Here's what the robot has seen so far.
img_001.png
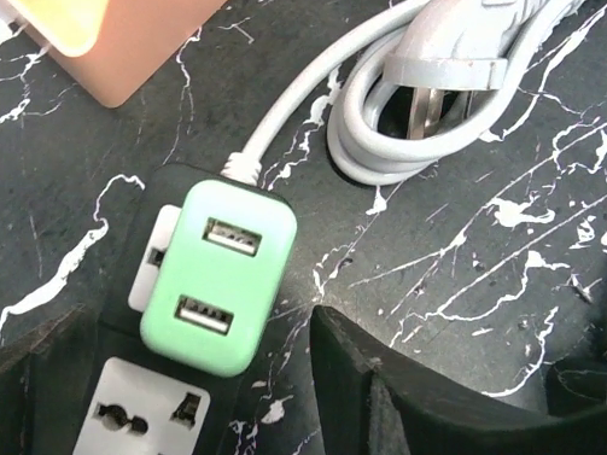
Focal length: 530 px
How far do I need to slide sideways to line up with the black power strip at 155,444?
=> 1.4 centimeters to the left
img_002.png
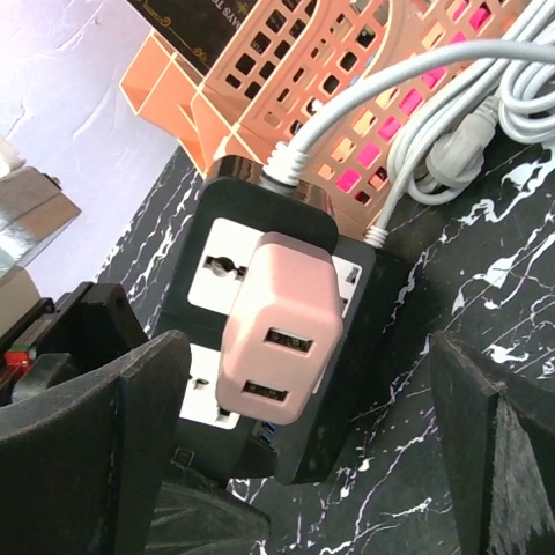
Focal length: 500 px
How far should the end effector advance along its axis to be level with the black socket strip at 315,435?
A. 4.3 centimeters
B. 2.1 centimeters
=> A
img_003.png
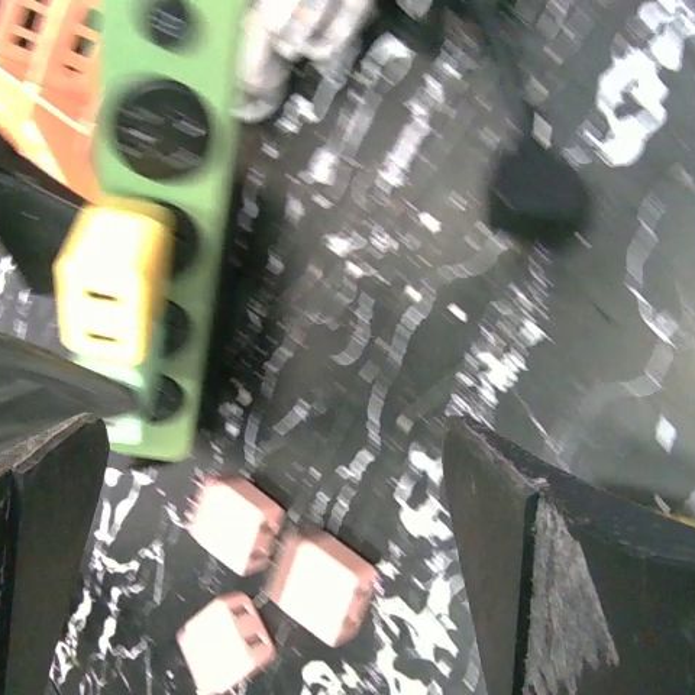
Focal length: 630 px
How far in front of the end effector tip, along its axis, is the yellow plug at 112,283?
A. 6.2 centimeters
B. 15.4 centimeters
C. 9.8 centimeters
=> A
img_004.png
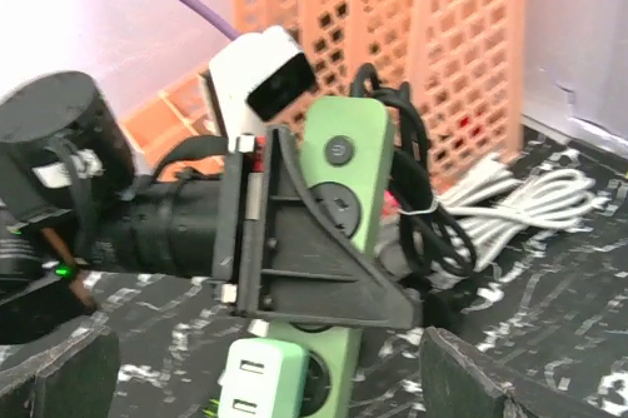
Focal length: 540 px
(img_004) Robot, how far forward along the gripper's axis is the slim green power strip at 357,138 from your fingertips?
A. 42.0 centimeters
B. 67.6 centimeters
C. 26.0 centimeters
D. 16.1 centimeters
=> D
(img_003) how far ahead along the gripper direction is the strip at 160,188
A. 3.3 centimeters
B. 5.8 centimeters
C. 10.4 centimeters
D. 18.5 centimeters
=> C
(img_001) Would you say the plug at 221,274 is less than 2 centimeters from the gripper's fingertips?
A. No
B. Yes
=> A
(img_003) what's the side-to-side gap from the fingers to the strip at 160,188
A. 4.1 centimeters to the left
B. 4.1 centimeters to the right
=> A
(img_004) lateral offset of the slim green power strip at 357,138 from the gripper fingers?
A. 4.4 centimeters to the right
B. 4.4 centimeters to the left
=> A
